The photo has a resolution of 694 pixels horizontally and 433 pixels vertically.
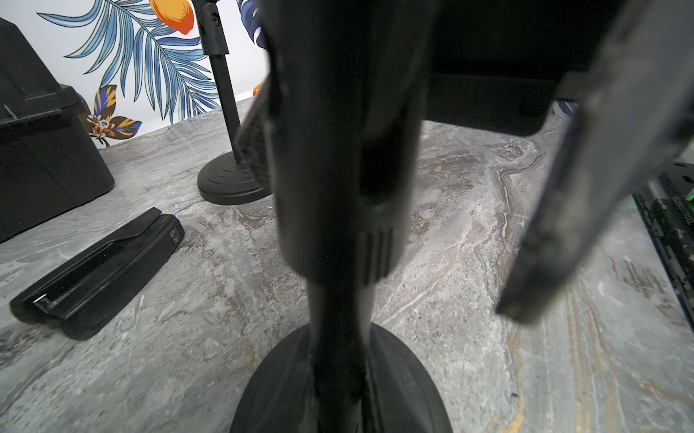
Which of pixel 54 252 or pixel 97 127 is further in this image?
pixel 97 127

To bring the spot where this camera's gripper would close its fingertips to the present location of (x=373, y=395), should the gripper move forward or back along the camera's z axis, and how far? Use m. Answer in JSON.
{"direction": "back", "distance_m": 0.032}

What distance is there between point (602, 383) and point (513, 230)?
0.12 m

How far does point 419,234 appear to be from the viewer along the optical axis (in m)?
0.23

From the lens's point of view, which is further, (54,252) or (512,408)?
(54,252)

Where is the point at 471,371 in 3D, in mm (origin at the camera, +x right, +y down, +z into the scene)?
(78, 94, 146)

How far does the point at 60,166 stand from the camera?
0.864 ft

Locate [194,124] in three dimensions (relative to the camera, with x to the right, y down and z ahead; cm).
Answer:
(-29.7, -15.1, 48.8)

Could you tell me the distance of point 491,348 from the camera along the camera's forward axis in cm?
15.5

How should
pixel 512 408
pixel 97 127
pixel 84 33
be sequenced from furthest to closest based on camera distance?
pixel 97 127
pixel 84 33
pixel 512 408

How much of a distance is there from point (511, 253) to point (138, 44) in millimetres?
656

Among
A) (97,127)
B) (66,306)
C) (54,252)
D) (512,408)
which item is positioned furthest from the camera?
(97,127)

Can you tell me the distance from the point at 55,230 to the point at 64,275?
132 mm

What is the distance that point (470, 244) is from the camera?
22.3cm

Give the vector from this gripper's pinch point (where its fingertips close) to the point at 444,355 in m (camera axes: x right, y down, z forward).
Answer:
(0.065, 0.039, 0.059)

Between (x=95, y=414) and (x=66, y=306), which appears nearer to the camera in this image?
(x=95, y=414)

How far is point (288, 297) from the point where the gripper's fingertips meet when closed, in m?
0.10

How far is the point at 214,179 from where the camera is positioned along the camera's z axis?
0.30m

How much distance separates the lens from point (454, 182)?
0.30 m

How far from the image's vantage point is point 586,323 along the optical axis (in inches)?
6.48

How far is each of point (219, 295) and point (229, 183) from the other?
0.14 metres

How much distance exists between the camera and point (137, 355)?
6.29 inches

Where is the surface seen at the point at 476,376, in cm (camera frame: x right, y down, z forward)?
(8.0, 9.6, 14.4)

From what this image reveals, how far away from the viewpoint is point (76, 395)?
0.14 m

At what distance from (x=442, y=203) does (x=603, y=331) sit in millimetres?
148

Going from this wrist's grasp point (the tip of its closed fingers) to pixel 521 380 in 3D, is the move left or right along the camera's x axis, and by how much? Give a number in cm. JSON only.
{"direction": "right", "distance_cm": 10.5}

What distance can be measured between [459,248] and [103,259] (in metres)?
0.30
